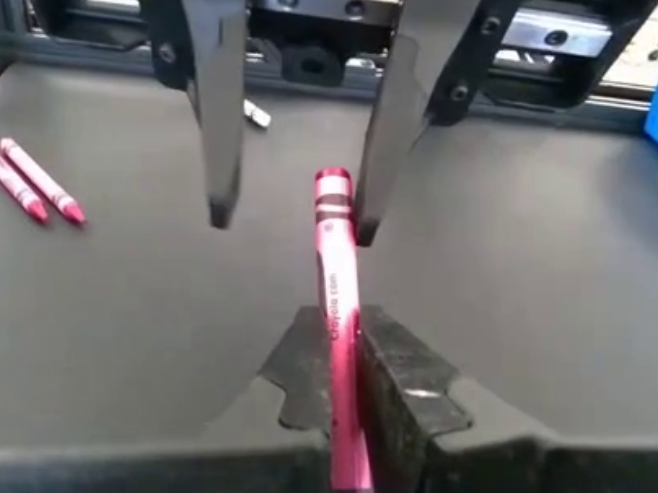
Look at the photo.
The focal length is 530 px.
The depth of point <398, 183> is 13.5 in.
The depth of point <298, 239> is 11.0 in.
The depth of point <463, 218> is 12.7 in.
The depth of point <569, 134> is 17.9 in.
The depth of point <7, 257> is 9.2 in.
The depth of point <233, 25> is 5.6 in.
